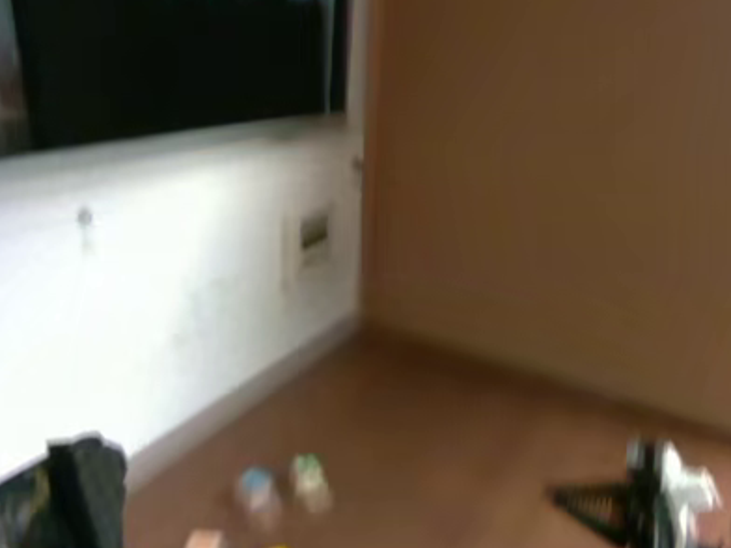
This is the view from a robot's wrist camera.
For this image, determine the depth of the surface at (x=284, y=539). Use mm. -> roughly 695 mm
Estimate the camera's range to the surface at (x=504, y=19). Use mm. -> roughly 910 mm
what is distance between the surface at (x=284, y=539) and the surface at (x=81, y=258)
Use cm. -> roughly 37.9 cm
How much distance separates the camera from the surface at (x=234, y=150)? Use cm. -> roughly 82.4 cm
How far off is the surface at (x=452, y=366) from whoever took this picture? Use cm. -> roughly 106.5 cm
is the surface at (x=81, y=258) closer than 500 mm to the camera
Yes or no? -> no
